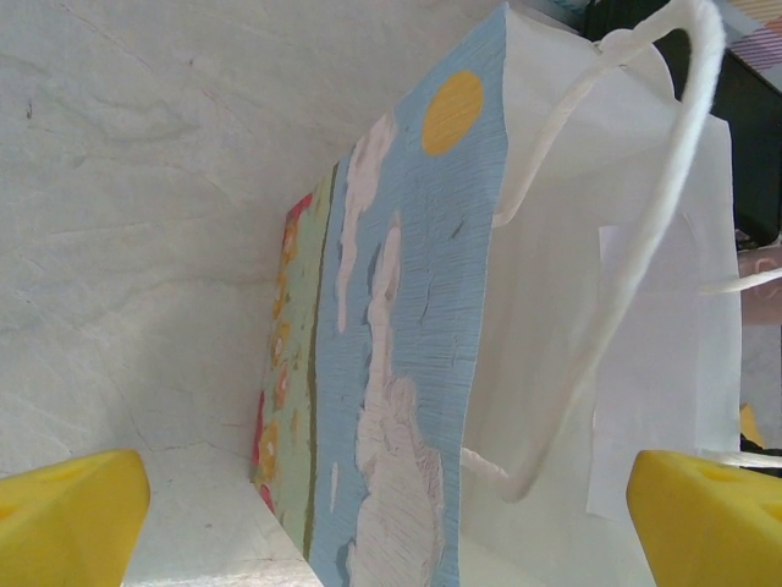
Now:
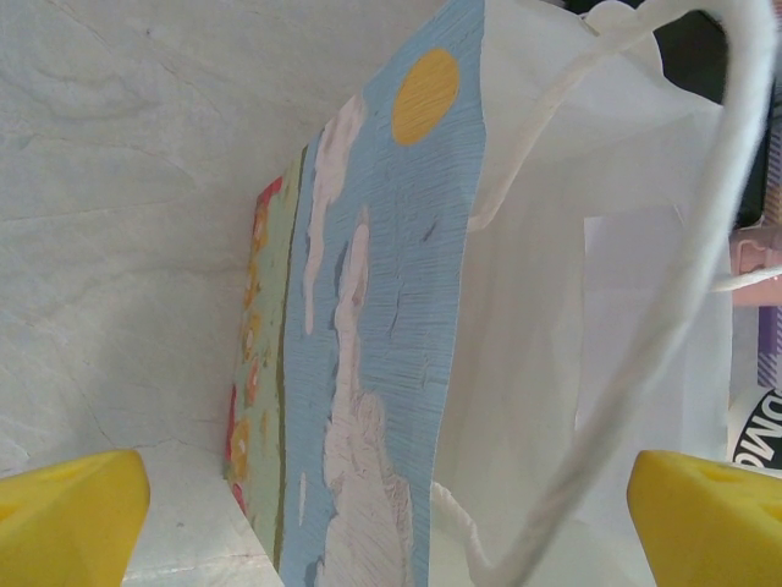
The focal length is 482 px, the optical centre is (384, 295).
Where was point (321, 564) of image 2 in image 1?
[353, 544]
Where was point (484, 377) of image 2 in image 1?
[504, 382]
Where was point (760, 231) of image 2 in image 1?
[778, 250]
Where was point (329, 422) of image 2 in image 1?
[362, 410]
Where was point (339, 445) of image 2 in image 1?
[371, 430]
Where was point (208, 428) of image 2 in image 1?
[237, 432]
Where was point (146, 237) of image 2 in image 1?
[183, 250]
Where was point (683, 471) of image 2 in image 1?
on the gripper
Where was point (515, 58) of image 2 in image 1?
[532, 79]
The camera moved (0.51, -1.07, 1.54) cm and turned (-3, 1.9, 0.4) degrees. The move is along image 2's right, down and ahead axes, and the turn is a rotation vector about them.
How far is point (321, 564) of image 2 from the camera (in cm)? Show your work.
In image 1: (353, 544)
Lens distortion: small
Without the rotation = (353, 544) rotated by (3, -1.9, -0.4) degrees = (340, 514)
Shift in y = 514 - 564 = -50 px
Pixels from centre = 514 - 295 = 219 px
Depth = (focal length · move down - pixels from centre · move ahead) / shift = (482 · (-1.07) - 219 · 1.54) / (-50) = (-515.74 - 337.26) / (-50) = -853 / (-50) = 17.1 cm
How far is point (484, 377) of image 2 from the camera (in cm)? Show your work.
In image 1: (504, 382)
Lens distortion: small
Without the rotation = (504, 382) rotated by (3, -1.9, -0.4) degrees = (487, 355)
Shift in y = 355 - 377 = -22 px
Pixels from centre = 355 - 295 = 60 px
Depth = (focal length · move down - pixels from centre · move ahead) / shift = (482 · (-1.07) - 60 · 1.54) / (-22) = (-515.74 - 92.4) / (-22) = -608.14 / (-22) = 27.6 cm
